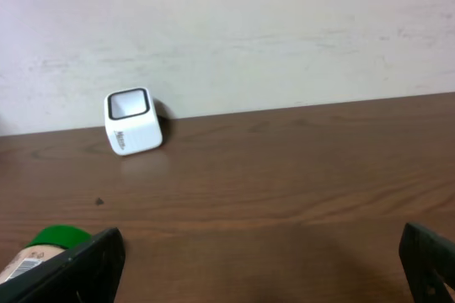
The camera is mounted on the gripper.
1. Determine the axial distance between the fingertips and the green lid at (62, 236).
about 0.120m
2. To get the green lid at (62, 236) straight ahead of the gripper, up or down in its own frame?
down
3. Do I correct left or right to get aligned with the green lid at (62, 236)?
left
